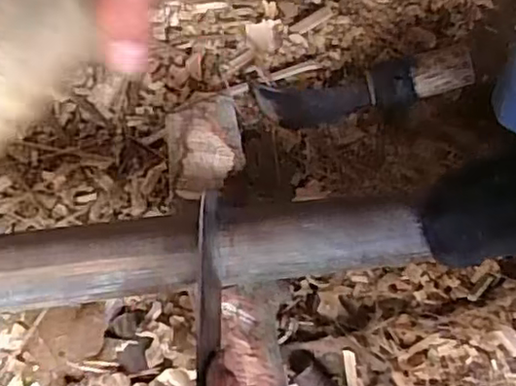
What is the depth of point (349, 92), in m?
0.66
